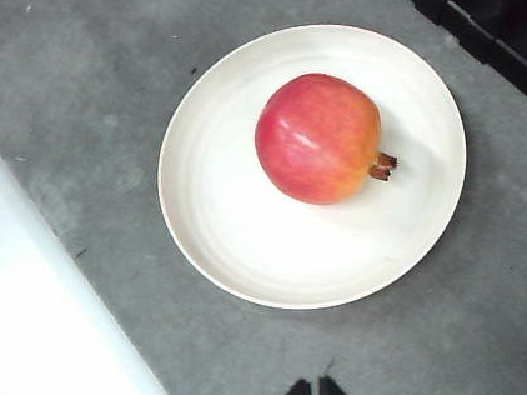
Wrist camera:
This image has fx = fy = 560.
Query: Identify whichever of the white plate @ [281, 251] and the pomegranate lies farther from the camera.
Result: the white plate
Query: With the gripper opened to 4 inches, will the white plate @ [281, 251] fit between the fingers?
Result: no
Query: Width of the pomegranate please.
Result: 2.9 inches
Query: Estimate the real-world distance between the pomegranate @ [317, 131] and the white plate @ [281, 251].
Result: 3.6 inches
